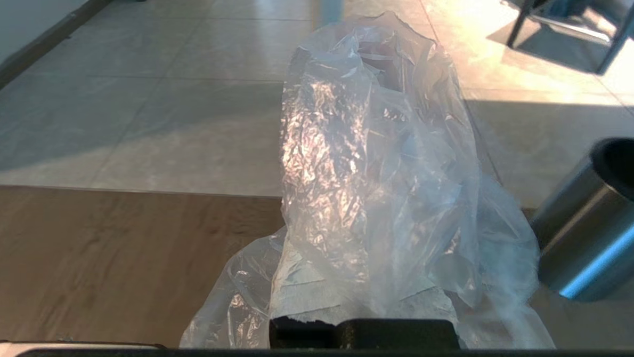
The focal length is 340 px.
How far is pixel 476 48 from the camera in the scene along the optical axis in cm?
164.0

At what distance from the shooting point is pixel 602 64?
58.49 inches

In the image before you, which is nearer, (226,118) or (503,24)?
(226,118)

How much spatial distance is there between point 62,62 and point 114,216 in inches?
39.42

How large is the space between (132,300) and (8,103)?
40.90 inches

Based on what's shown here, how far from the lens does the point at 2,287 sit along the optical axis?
77.5 centimetres

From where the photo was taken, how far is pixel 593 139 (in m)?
1.194

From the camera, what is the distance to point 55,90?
1323mm

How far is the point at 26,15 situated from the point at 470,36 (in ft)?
6.616

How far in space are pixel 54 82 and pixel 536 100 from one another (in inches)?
75.31

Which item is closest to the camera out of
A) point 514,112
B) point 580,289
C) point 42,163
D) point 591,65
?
point 580,289

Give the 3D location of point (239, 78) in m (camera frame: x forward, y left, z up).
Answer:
(1.409, 0.321, 0.407)

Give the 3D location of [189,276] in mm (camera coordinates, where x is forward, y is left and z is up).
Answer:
(805, 300, -229)

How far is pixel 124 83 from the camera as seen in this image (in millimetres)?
1367

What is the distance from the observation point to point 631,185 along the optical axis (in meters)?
0.736

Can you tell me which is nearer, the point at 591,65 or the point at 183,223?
the point at 183,223

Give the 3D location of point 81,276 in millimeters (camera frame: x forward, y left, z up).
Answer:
(797, 554, -230)

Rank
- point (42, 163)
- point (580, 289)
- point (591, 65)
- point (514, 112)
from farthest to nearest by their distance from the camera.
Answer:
point (591, 65), point (514, 112), point (42, 163), point (580, 289)

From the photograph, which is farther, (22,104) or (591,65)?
(591,65)

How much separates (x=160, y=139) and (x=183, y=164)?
158mm

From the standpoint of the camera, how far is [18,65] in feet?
4.556

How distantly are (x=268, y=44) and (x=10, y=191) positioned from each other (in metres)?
1.141

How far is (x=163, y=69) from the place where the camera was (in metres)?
1.453
